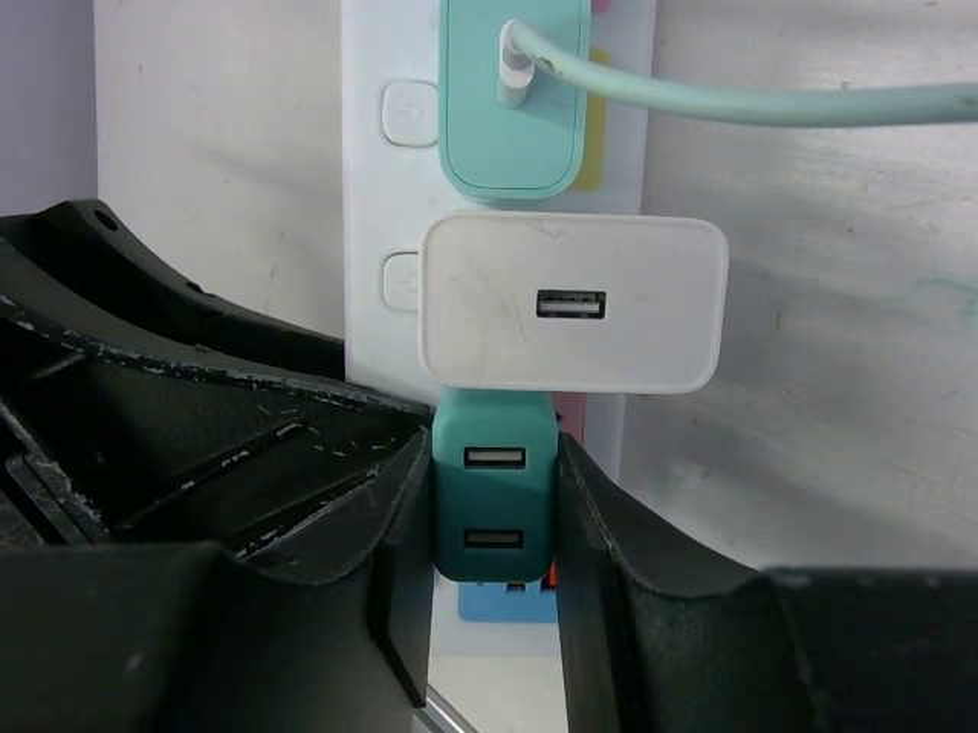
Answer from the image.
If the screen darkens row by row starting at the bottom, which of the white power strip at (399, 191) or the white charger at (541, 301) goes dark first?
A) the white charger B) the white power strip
A
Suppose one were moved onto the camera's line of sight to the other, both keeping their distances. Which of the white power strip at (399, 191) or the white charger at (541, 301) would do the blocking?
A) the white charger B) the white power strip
A
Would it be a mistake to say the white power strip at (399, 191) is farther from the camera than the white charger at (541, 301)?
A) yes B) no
B
